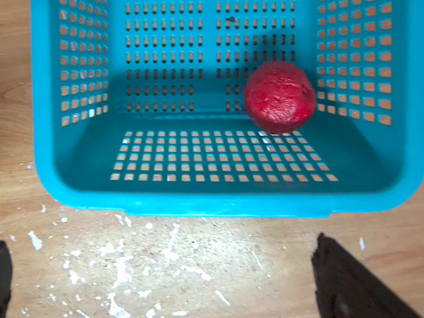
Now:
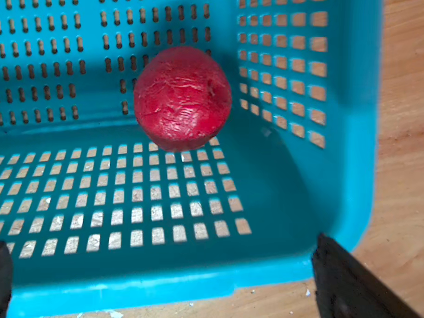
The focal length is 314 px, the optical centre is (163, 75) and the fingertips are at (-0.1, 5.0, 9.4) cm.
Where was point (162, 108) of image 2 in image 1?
[271, 98]
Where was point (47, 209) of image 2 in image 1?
[188, 160]
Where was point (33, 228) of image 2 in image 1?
[184, 168]
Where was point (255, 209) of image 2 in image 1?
[339, 169]
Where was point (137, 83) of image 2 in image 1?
[246, 84]
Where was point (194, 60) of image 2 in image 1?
[292, 68]
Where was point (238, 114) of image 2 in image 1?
[317, 114]
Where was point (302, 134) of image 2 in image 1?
[373, 118]
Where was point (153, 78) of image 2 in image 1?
[262, 78]
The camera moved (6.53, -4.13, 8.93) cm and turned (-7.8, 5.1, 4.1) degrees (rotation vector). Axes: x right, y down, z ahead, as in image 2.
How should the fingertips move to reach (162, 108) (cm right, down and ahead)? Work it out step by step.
Same point in image 1: (271, 98)
Lens distortion: small
Corrected for the turn = (271, 98) rotated by (7.8, -5.1, -4.1) degrees = (240, 49)
Shift in x = 240 - 162 = 78 px
Pixels from centre = 240 - 163 = 77 px
Depth = (focal length · move right - pixels from centre · move ahead) / shift = (314 · 6.53 - 77 · 8.93) / 78 = (2050.42 - 687.61) / 78 = 1362.81 / 78 = 17.5 cm
Right of the camera = (x - centre x) · depth / focal length = (162 - 163) · 17.5 / 314 = -0.1 cm
Down from the camera = (y - centre y) · depth / focal length = (108 - 75) · 17.5 / 314 = 1.8 cm
From the fingertips = (right, down, depth) - fingertips = (-0.1, 1.8, 17.5) - (-0.1, 5.0, 9.4) = (0.0, -3.2, 8.1) cm
If I closed now, would that point be between the fingertips? no
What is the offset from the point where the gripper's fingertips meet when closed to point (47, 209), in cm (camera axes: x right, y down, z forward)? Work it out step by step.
Same point in image 1: (188, 160)
Lens distortion: small
Corrected for the turn = (188, 160) rotated by (7.8, -5.1, -4.1) degrees = (164, 114)
Shift in x = 164 - 47 = 117 px
Pixels from centre = 164 - 163 = 1 px
Depth = (focal length · move right - pixels from centre · move ahead) / shift = (314 · 6.53 - 1 · 8.93) / 117 = (2050.42 - 8.93) / 117 = 2041.49 / 117 = 17.4 cm
Right of the camera ≈ -6.5 cm
Down from the camera ≈ 6.9 cm
From the fingertips = (right, down, depth) - fingertips = (-6.5, 6.9, 17.4) - (-0.1, 5.0, 9.4) = (-6.4, 1.9, 8.0) cm
If I closed now, would that point be between the fingertips? no
